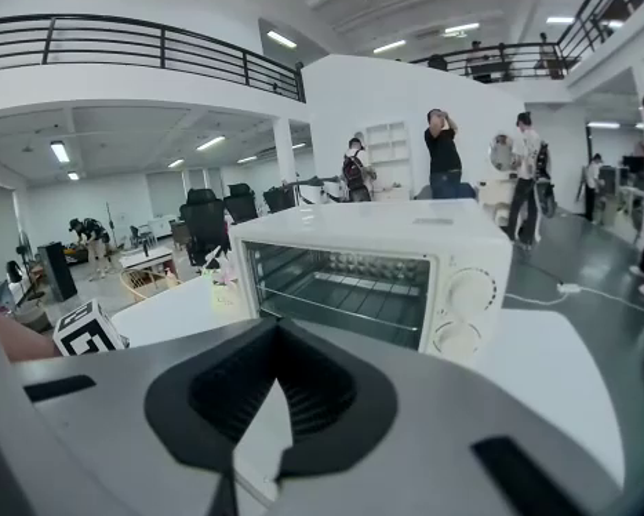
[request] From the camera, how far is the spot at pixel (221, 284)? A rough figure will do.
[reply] 0.5 m
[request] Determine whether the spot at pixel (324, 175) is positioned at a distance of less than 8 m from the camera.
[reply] yes
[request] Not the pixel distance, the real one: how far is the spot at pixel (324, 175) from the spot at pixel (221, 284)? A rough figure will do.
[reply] 4.1 m
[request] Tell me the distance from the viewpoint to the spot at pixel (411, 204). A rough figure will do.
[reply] 0.4 m
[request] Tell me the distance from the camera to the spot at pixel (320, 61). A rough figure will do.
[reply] 3.2 m
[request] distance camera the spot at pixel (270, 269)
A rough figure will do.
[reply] 0.4 m
